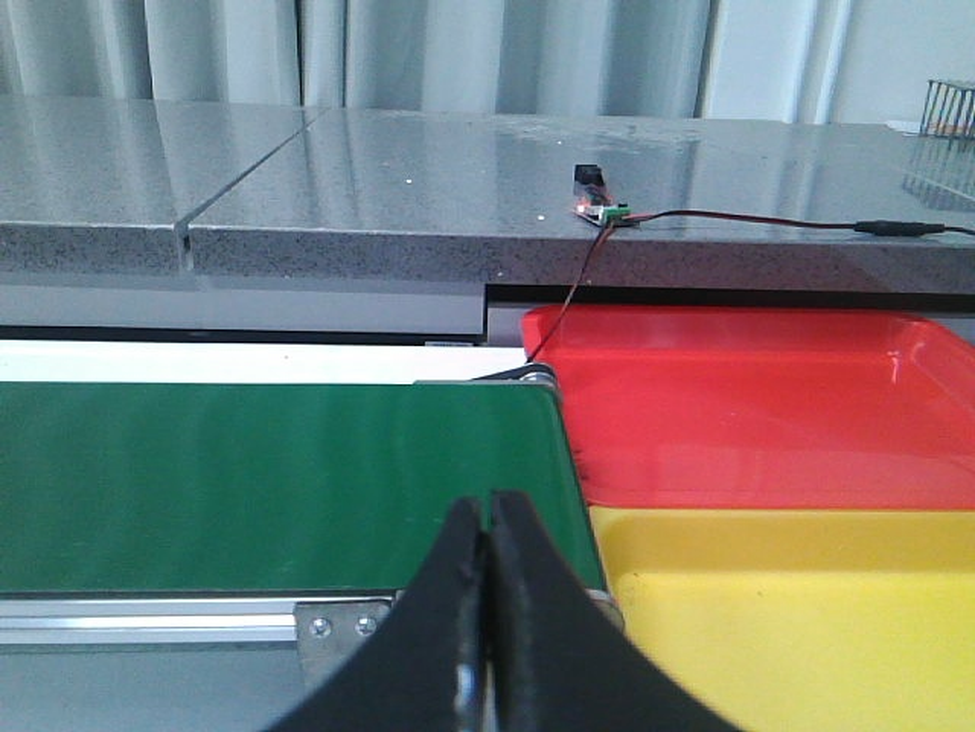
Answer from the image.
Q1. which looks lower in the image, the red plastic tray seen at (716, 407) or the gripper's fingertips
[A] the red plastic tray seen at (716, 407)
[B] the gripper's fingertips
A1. B

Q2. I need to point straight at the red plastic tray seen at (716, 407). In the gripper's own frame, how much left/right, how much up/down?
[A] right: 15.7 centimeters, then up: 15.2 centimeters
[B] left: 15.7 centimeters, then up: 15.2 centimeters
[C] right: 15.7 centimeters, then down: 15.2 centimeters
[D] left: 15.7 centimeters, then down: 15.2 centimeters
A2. C

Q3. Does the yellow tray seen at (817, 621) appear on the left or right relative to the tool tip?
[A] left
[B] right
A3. B

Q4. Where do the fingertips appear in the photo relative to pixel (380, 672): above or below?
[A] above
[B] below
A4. A

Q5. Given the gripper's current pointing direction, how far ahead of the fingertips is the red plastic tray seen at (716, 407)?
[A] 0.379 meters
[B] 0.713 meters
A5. A

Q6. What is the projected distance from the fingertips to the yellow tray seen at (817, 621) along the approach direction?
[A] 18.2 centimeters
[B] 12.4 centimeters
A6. A

